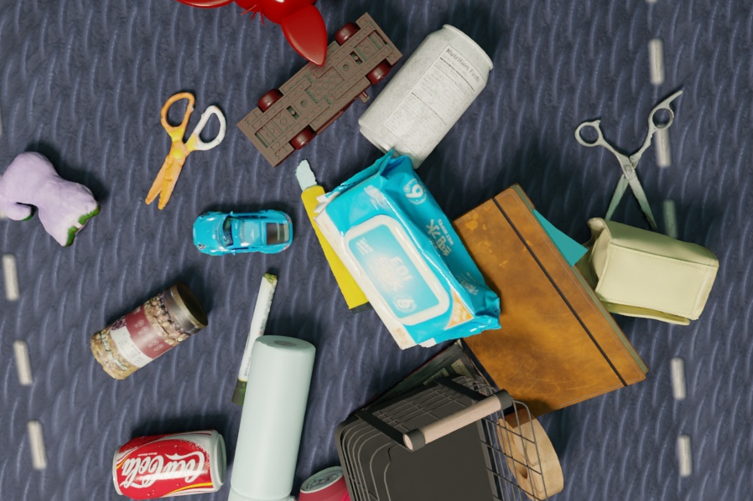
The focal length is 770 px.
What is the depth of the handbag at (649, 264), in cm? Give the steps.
Opposite edges: (582, 259), (710, 292)
Real size ≈ 13.8 cm
Size in the image = sqrt((710 - 582)^2 + (292 - 259)^2) = 132 px
Depth = focal length * real size / size in the image = 770 * 13.8 / 132 = 80.5 cm
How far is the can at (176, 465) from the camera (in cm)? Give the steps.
Opposite edges: (112, 470), (226, 460)
Real size ≈ 12.0 cm
Size in the image = sqrt((226 - 112)^2 + (470 - 460)^2) = 114 px
Depth = focal length * real size / size in the image = 770 * 12.0 / 114 = 81.1 cm
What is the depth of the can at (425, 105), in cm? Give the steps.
Opposite edges: (474, 40), (382, 150)
Real size ≈ 14.6 cm
Size in the image = sqrt((474 - 382)^2 + (150 - 40)^2) = 143 px
Depth = focal length * real size / size in the image = 770 * 14.6 / 143 = 78.6 cm
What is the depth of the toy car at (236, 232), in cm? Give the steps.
Opposite edges: (192, 234), (293, 230)
Real size ≈ 10.5 cm
Size in the image = sqrt((293 - 192)^2 + (234 - 230)^2) = 101 px
Depth = focal length * real size / size in the image = 770 * 10.5 / 101 = 80.0 cm
